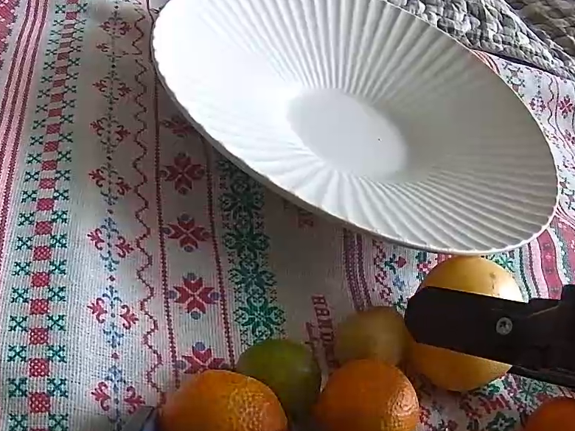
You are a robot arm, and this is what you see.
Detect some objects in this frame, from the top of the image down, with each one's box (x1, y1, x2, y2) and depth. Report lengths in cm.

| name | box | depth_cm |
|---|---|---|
| yellow fruit | [408, 256, 526, 392] | 17.9 |
| yellow fruit | [335, 306, 411, 366] | 18.6 |
| green lime | [237, 339, 321, 417] | 16.9 |

